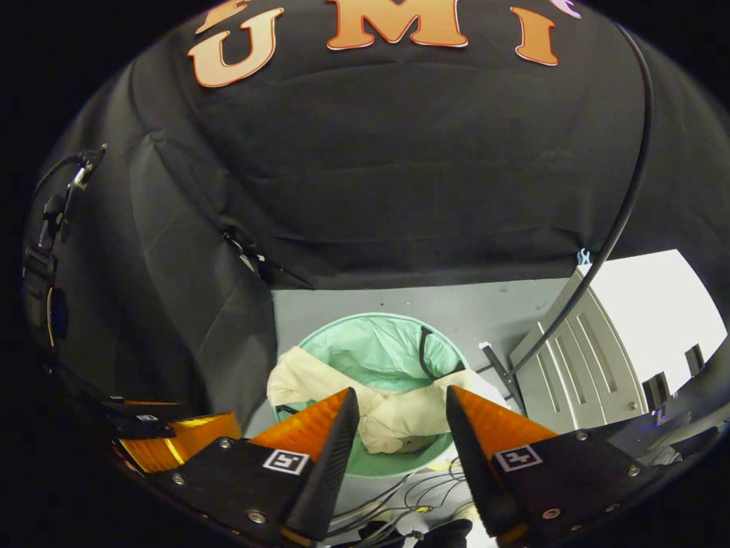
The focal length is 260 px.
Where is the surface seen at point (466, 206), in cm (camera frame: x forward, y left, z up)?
(72.0, -30.6, 23.7)

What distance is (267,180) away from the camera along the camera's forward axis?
68.0cm

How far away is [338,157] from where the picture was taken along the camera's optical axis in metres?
0.628

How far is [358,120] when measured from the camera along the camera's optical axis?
1.794 feet

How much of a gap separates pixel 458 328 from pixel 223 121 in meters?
1.073

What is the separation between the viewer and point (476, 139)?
55.9 centimetres

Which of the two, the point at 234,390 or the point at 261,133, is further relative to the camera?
the point at 234,390

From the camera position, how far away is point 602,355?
0.924 ft

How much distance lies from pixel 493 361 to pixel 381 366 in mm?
440

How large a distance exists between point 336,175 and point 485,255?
1.972 feet

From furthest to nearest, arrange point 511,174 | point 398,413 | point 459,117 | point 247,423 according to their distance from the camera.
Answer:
1. point 247,423
2. point 511,174
3. point 459,117
4. point 398,413

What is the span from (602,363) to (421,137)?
28.21 inches

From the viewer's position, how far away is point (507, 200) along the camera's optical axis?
2.265 ft

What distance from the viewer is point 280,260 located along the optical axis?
0.923 metres

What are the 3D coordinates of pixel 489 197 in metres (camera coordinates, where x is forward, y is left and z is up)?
(0.688, -0.375, 0.271)

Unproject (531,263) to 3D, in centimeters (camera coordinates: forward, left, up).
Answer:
(88.5, -67.1, 4.8)

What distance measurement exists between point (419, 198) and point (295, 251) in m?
0.467

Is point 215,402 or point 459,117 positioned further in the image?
point 215,402

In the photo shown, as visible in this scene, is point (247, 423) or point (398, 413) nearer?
point (398, 413)

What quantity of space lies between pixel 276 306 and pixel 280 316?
65mm

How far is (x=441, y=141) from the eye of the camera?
57.5cm

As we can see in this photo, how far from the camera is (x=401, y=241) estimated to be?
83.4 cm

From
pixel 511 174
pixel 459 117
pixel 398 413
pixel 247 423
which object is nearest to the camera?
pixel 398 413
